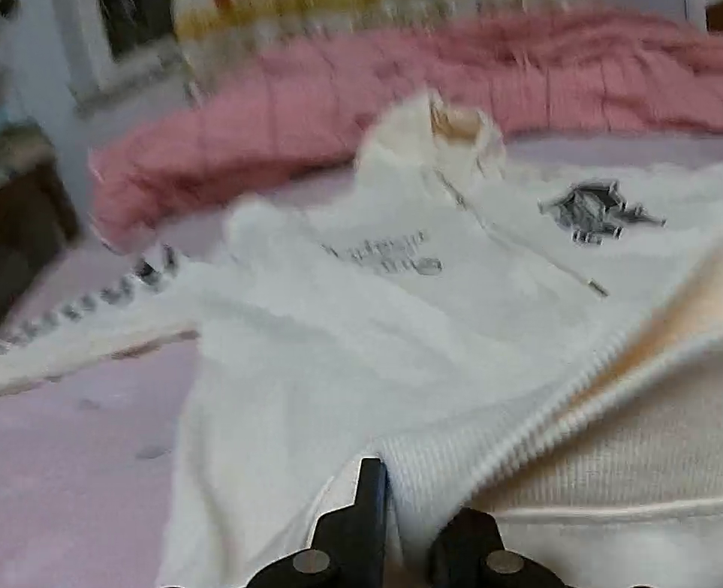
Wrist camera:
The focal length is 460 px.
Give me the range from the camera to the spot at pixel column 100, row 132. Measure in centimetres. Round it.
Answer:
129
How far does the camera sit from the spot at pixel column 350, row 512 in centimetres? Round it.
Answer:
9
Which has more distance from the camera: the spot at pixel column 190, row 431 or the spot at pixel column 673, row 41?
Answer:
spot at pixel column 673, row 41
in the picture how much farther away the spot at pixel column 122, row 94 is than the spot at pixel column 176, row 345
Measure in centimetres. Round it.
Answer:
87
